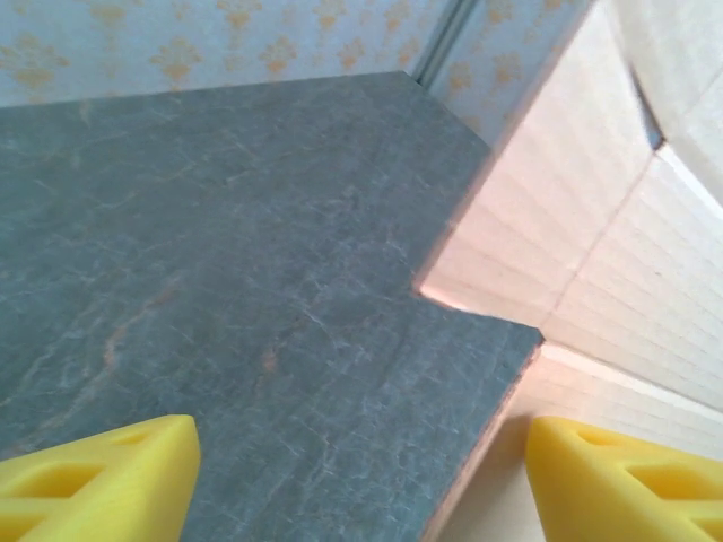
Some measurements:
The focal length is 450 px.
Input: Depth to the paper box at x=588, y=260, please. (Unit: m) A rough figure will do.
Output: 0.08
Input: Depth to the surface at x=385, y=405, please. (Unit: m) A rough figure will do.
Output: 0.37
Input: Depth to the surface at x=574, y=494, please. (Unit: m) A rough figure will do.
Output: 0.07
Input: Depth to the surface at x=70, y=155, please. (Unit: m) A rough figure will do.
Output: 0.41
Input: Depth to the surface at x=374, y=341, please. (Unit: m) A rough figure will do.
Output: 0.41
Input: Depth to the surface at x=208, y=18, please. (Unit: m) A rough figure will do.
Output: 0.49
